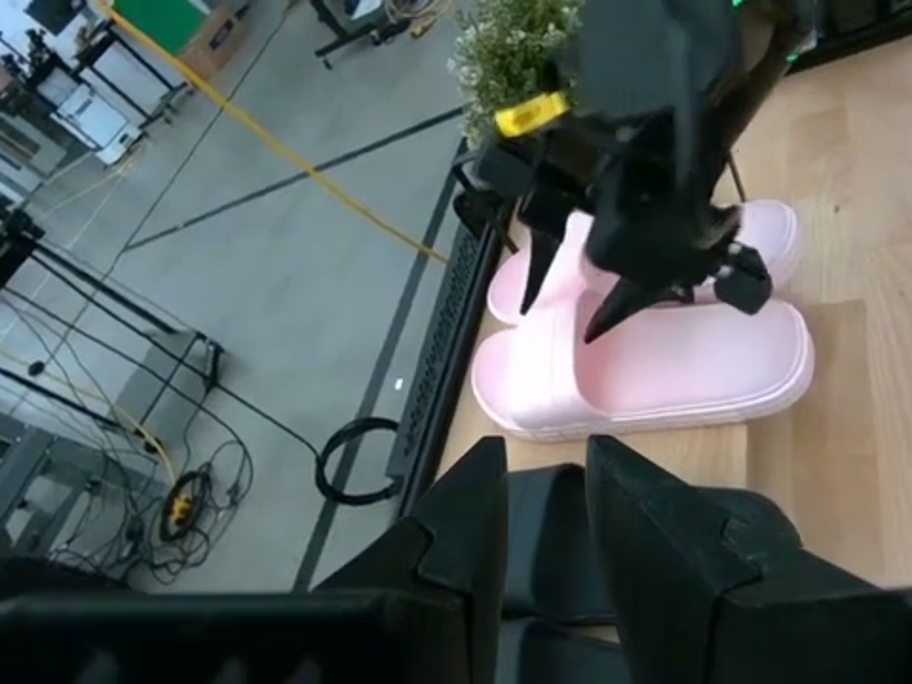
Expressed in the hand's own frame, the displacement to the matte black slide seen at (x=548, y=656) is 24 mm right, 218 mm down and 162 mm forward.
Compared with the fingertips, the pink slide seen at (x=696, y=367) sits off to the side by 126 mm right.
The pink slide seen at (x=696, y=367) is at a depth of 397 mm.
